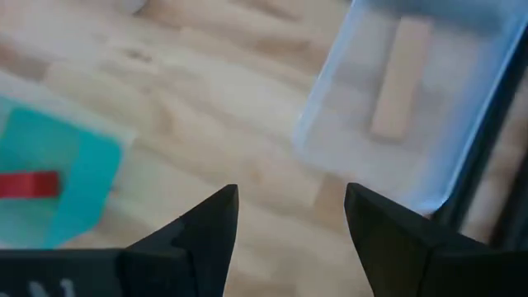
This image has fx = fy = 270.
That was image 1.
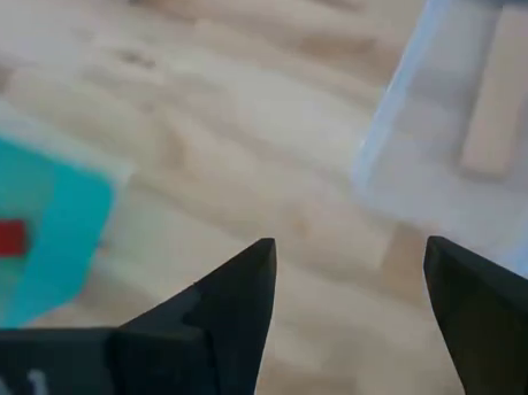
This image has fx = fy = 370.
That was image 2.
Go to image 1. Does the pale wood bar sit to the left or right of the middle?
Right
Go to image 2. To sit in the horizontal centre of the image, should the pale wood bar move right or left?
Left
